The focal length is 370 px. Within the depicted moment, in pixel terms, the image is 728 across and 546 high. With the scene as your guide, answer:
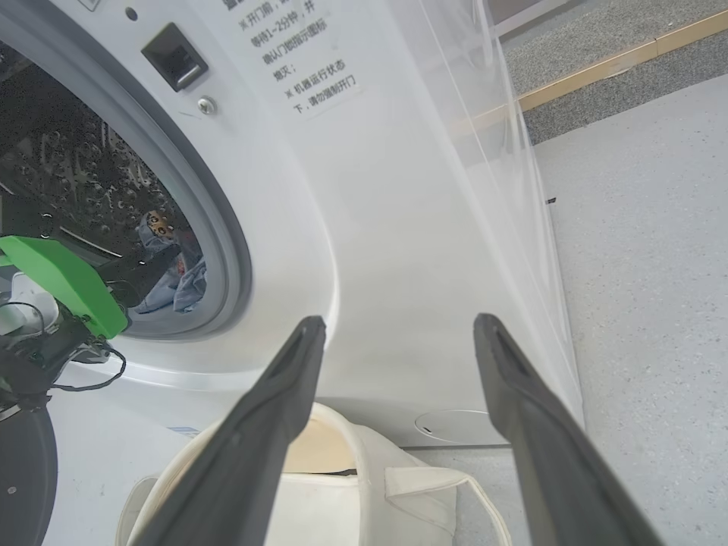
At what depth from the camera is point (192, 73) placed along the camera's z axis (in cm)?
17.2

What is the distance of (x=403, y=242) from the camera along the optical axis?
20.1 cm

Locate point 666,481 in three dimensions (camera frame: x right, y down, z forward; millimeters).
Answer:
(298, 208, 334)

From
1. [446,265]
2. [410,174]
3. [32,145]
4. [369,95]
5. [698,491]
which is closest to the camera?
[369,95]

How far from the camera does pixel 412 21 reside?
0.138 metres

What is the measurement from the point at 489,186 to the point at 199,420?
53.0cm

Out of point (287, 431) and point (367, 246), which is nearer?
point (287, 431)

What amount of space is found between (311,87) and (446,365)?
0.735 ft

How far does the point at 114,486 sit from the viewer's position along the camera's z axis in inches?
34.07

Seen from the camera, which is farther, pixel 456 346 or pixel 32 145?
pixel 32 145

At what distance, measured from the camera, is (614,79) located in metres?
0.672

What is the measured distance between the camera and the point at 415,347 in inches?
11.10

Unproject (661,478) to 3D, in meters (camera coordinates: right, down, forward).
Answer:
(0.296, 0.206, 0.338)

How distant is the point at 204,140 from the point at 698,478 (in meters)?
0.501

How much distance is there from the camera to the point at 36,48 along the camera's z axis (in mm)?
175

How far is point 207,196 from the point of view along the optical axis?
0.755 ft

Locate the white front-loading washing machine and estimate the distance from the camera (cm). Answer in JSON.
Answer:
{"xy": [387, 189], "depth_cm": 17.6}

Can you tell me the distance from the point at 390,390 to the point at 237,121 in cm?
25.9
